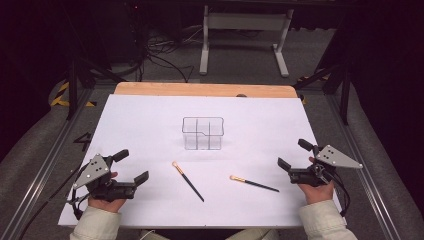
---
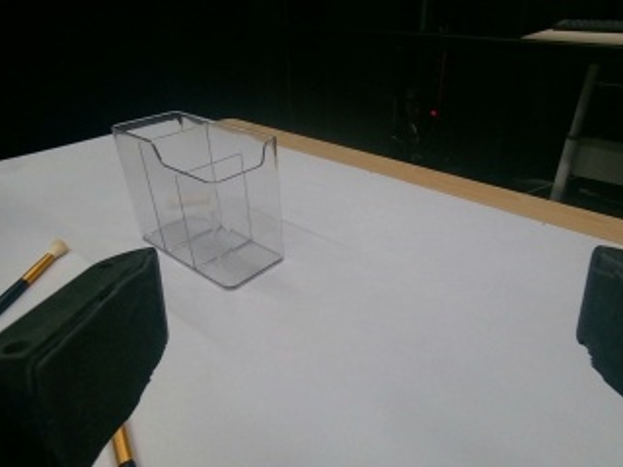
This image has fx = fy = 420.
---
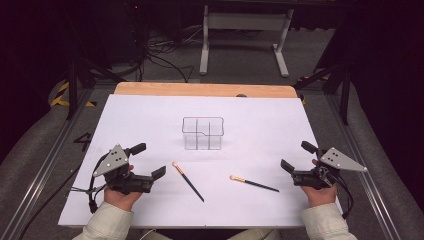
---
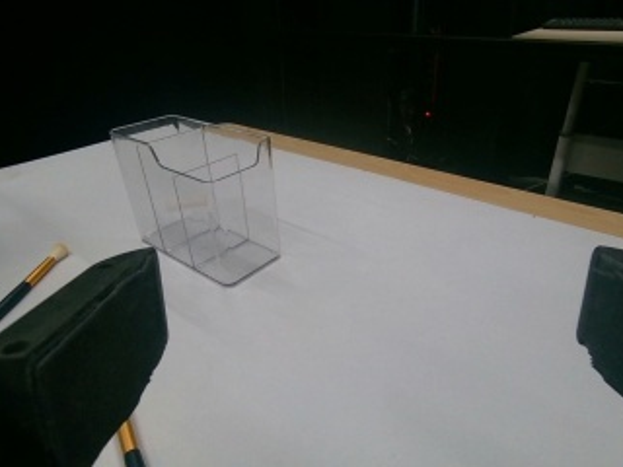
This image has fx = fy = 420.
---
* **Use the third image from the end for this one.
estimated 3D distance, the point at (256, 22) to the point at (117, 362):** 1.518m.
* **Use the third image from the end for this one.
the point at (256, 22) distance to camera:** 1.401m.
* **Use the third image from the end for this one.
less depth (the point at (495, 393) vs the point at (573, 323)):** The point at (495, 393).
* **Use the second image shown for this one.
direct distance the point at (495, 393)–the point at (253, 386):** 0.134m.
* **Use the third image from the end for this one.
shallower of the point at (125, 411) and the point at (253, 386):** The point at (125, 411).
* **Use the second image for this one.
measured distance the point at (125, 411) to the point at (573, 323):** 0.288m.
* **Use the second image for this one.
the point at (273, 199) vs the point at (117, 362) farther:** The point at (273, 199).
